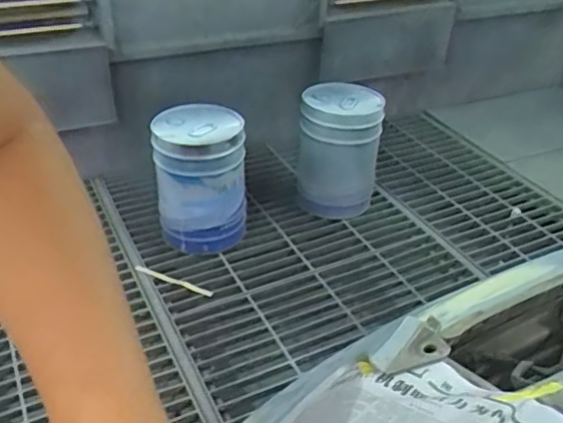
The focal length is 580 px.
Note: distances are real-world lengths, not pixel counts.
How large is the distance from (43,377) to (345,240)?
152.7 centimetres

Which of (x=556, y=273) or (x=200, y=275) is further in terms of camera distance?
(x=200, y=275)

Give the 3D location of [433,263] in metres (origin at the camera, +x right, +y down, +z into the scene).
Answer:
(0.470, 0.160, 1.789)

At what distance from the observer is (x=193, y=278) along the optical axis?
1.66m

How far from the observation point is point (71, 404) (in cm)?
31.6

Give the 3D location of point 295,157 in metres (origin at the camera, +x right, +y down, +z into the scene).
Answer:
(0.048, -0.189, 2.031)

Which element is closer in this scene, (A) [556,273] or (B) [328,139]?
(A) [556,273]

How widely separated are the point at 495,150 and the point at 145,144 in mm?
1568

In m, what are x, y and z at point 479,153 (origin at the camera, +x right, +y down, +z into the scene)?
(0.806, -0.235, 2.353)

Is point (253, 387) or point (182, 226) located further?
point (182, 226)

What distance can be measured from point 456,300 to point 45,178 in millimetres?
601

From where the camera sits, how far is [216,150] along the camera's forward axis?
154.0 centimetres

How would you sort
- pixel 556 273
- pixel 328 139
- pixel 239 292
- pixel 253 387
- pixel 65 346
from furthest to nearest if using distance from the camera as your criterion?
pixel 328 139, pixel 239 292, pixel 253 387, pixel 556 273, pixel 65 346

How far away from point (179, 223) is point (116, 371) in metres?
1.36

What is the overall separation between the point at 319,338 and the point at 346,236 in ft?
1.36

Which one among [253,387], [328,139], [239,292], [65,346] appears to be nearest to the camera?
[65,346]

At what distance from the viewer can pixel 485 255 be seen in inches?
73.66

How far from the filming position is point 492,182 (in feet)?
7.17

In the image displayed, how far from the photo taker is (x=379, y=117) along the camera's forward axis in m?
1.84

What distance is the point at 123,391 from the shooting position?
326mm

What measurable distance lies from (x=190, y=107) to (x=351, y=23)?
0.81 m

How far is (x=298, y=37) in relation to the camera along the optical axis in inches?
81.31

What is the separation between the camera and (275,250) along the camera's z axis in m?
1.76
